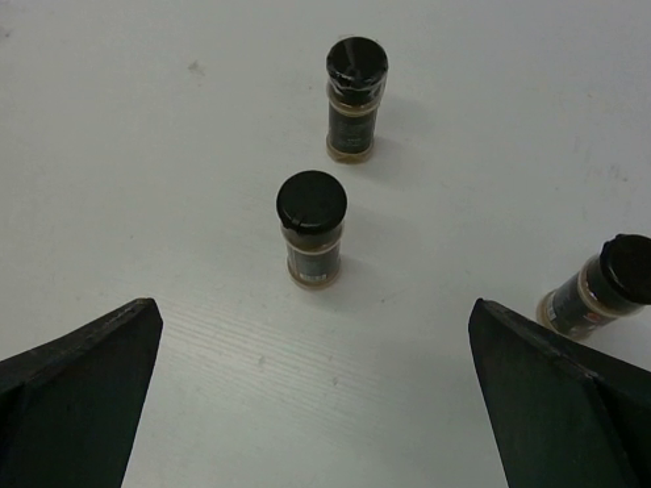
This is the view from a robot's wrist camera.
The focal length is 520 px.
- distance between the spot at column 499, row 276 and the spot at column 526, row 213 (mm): 60
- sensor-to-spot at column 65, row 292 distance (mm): 380
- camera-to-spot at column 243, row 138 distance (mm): 435
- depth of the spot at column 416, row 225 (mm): 404
